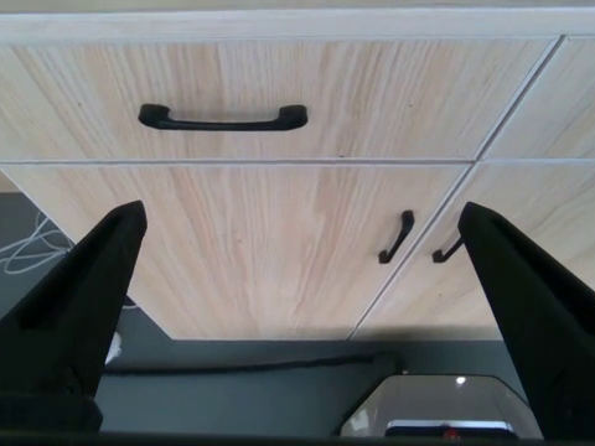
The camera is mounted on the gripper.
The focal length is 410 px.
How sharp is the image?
Slightly blurry
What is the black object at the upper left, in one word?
Handle
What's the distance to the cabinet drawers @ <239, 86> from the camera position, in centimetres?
About 30.1 cm.
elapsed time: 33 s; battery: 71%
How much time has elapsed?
33 seconds have elapsed.
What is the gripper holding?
Nothing
